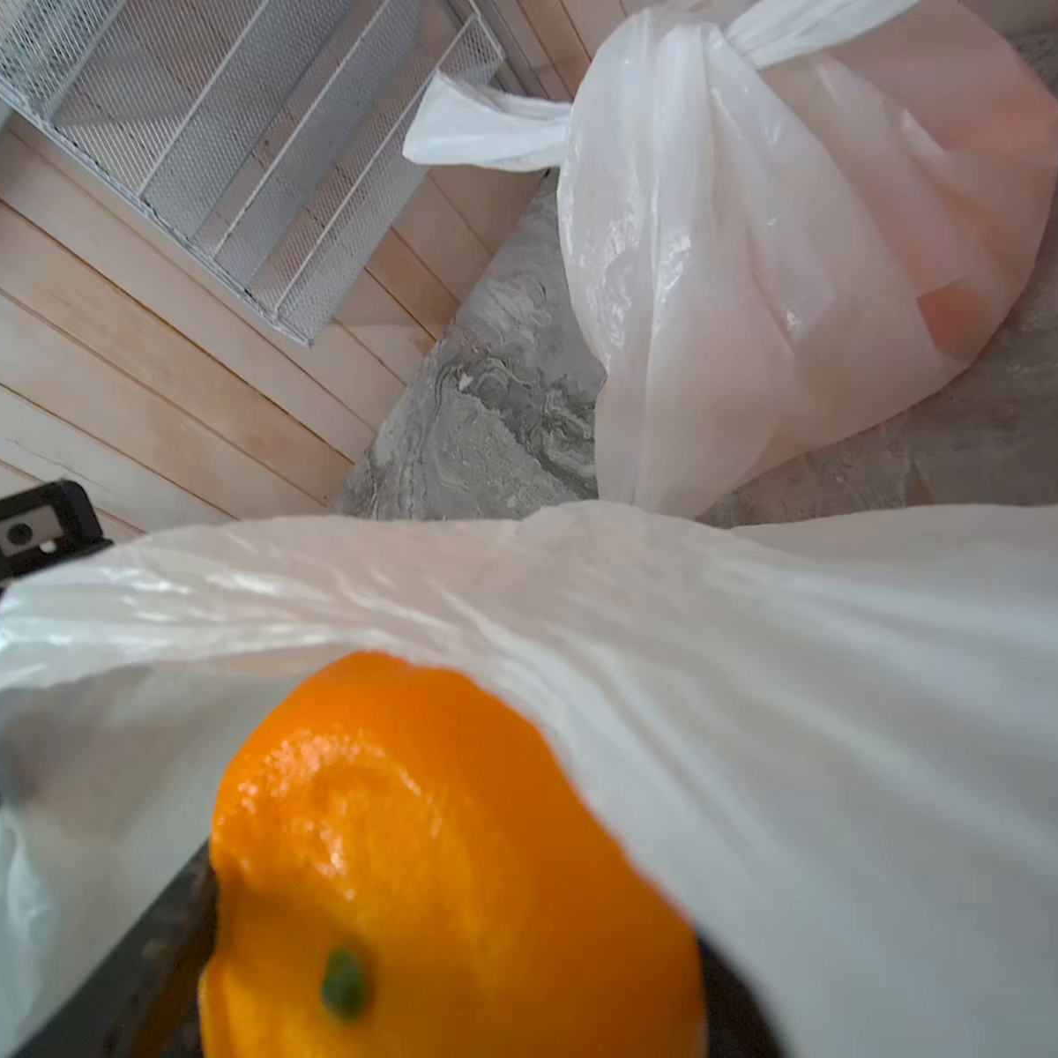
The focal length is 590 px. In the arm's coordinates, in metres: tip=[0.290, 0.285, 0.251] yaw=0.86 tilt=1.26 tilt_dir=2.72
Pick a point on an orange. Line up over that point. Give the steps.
Orange: pixel (440, 916)
Where the gripper would land: (454, 858)
Error right in the picture: about 0.015 m, ignoring height (the point only appears left of the landing spot because of the viewpoint)
Error up in the picture: about -0.011 m
Picture right, in the arm's axes = (cos(yaw), sin(yaw)) = (cos(0.86), sin(0.86)) = (0.652, 0.758)
Picture up, in the arm's axes = (-sin(yaw), cos(yaw)) = (-0.758, 0.652)
Move = error right * picture right + error up * picture up = 0.015 * (0.652, 0.758) + (-0.011) * (-0.758, 0.652) = (0.018, 0.004) m
New position = tip + move = (0.290, 0.285) + (0.018, 0.004) = (0.308, 0.289) m
Length of the move = sqrt(0.018^2 + 0.004^2) = 0.018 m
Lined up before moving (within 0.02 m)? 0.018 < 0.02, so yes
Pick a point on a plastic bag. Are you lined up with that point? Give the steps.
Plastic bag: pixel (804, 214)
Where the gripper would land: (454, 858)
Error right in the picture: about 0.101 m
Error up in the picture: about 0.211 m
Picture right, in the arm's axes = (cos(yaw), sin(yaw)) = (cos(0.86), sin(0.86)) = (0.652, 0.758)
Picture up, in the arm's axes = (-sin(yaw), cos(yaw)) = (-0.758, 0.652)
Move = error right * picture right + error up * picture up = 0.101 * (0.652, 0.758) + 0.211 * (-0.758, 0.652) = (-0.094, 0.214) m
New position = tip + move = (0.290, 0.285) + (-0.094, 0.214) = (0.196, 0.499) m
Length of the move = sqrt((-0.094)^2 + 0.214^2) = 0.234 m
Lined up (within 0.02 m)? 0.234 >= 0.02, so no
